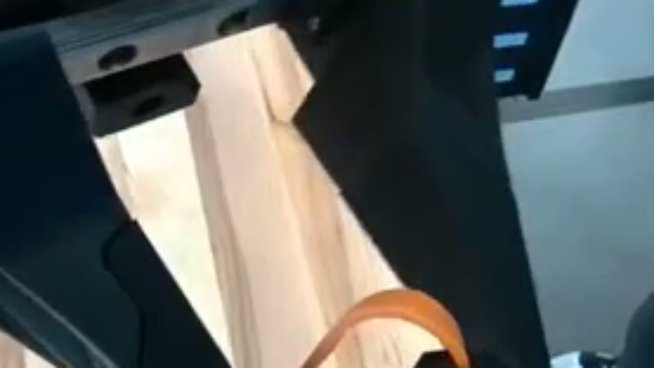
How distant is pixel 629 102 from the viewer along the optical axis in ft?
5.448

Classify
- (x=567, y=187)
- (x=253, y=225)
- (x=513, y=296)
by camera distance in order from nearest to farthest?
(x=513, y=296)
(x=253, y=225)
(x=567, y=187)

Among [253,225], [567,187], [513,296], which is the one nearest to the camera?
[513,296]

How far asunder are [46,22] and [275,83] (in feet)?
1.093

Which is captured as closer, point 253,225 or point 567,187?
point 253,225

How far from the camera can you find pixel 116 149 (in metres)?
0.415

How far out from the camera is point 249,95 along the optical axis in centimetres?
44.3

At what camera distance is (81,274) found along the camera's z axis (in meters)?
0.096

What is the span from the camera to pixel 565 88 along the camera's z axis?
1677 millimetres

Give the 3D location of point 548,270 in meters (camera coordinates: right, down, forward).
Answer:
(0.410, 0.159, 1.375)

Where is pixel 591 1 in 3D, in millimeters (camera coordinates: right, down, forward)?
(647, -443, 1872)

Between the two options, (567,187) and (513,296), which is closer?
(513,296)

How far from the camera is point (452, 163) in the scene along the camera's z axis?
124mm

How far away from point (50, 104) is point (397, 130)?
57mm

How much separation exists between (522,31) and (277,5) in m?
0.533

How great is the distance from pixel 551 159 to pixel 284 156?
1.227 m

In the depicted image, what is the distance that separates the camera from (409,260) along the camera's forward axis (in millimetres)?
136

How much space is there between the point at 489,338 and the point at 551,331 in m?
1.251

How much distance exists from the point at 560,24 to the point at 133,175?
0.391 m

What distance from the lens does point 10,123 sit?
0.091 m

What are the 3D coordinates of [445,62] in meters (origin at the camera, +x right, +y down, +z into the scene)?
(0.019, -0.019, 0.122)

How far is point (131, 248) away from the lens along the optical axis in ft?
0.326
